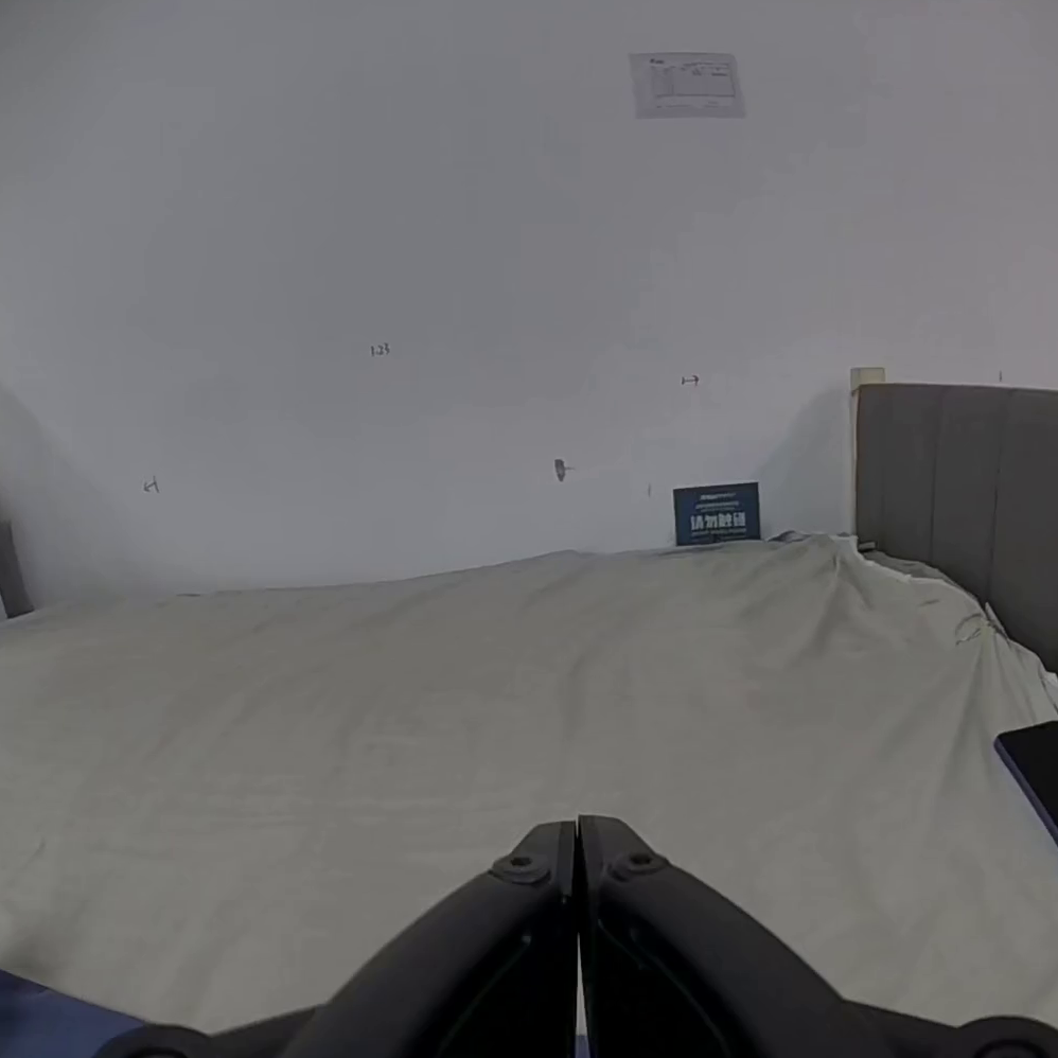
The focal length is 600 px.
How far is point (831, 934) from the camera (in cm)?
31.3
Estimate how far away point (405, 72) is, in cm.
93.6
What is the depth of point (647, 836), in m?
0.423
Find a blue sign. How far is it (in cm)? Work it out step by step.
Position in the image: (711, 514)
Endpoints: (676, 517), (758, 510)
Apparent size = √((758 - 676)² + (517 - 510)²) = 82 px
True size ≈ 17.3 cm
Depth = focal length · true size / apparent size = 600 · 17.3 / 82 = 126.6 cm
